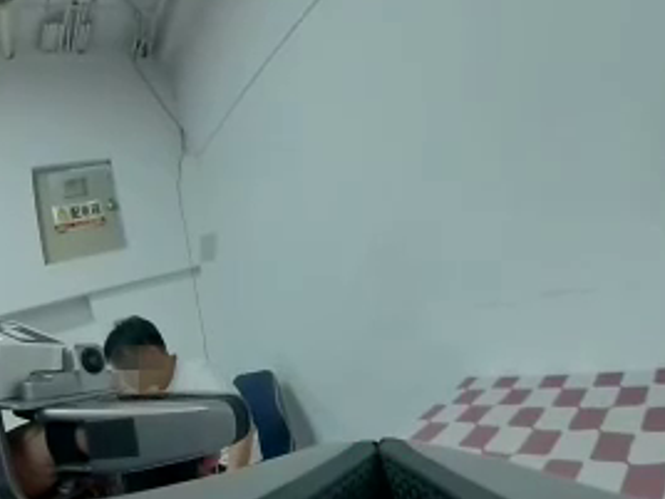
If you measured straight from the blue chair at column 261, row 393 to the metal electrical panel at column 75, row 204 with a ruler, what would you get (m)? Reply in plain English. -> Approximately 1.472 metres.
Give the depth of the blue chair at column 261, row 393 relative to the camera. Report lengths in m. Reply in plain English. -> The blue chair at column 261, row 393 sits about 1.723 metres away.
